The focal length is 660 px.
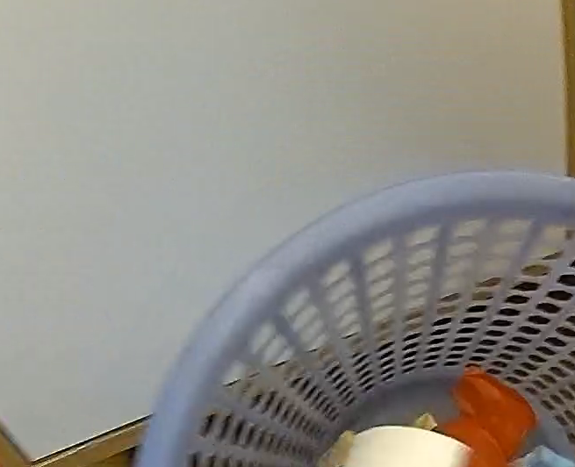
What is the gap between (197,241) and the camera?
0.382 m

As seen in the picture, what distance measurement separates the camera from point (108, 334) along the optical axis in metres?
0.383

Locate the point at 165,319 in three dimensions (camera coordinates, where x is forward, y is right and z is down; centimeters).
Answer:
(39.3, -7.4, 5.1)

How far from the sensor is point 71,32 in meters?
0.308

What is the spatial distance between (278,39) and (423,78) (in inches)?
3.55

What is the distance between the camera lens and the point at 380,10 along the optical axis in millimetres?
349

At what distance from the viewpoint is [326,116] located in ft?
1.218

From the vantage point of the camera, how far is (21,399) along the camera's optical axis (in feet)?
1.225

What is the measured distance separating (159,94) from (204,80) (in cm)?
2.5

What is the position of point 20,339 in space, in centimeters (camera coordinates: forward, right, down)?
(36.3, -15.8, 5.7)

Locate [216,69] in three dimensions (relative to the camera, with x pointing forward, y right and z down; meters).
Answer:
(0.340, -0.037, -0.087)

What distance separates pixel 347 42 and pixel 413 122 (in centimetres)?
6.7

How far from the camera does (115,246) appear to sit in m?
0.365

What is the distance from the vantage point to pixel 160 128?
13.57 inches

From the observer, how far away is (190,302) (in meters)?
0.396
